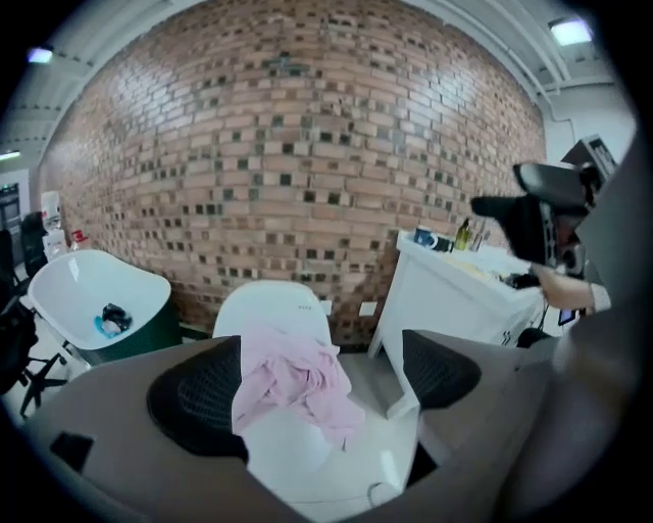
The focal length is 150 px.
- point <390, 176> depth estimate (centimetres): 56.1
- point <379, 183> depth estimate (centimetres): 57.0
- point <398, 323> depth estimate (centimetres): 66.2
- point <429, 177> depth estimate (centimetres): 56.5
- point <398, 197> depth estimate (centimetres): 59.5
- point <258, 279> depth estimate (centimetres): 69.5
